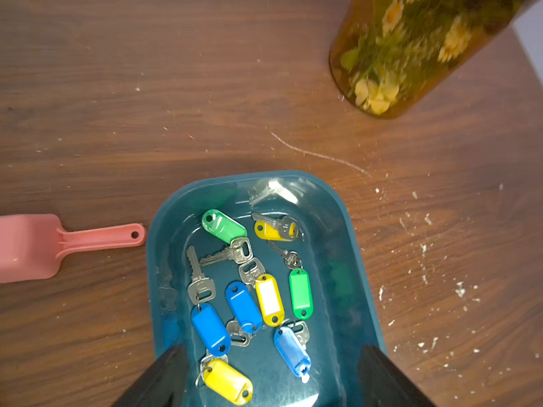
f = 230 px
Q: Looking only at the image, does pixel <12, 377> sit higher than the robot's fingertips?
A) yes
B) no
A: B
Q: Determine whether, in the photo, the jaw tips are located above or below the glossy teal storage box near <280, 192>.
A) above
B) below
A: B
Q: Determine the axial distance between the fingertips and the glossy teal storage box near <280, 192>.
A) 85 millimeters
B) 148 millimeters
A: B
